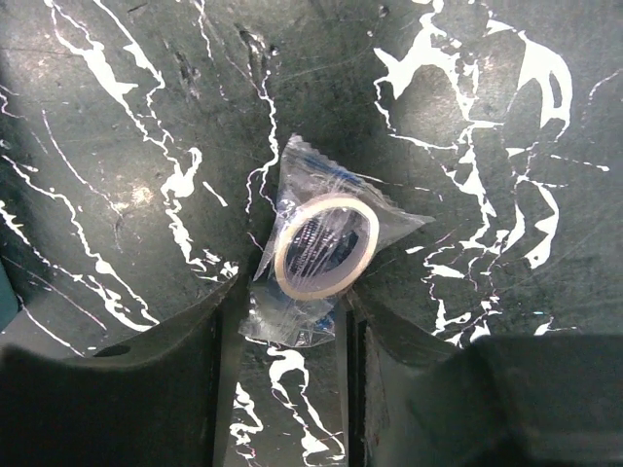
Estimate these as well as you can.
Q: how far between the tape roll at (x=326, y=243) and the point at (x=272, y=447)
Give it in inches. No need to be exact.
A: around 6 in
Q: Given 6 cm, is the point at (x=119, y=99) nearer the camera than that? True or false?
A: false
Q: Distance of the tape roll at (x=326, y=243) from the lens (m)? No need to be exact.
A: around 0.13 m
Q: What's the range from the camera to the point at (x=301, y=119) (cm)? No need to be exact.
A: around 12 cm
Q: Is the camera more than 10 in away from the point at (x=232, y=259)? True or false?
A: false
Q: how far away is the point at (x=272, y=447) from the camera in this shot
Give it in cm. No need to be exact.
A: around 23 cm
